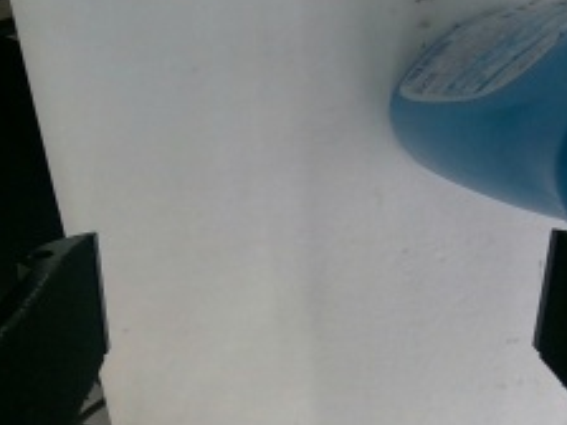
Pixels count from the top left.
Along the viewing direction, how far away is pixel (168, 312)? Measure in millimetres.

280

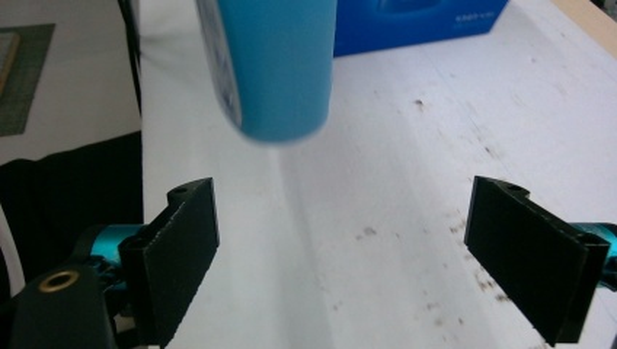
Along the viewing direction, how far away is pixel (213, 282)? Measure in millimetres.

218

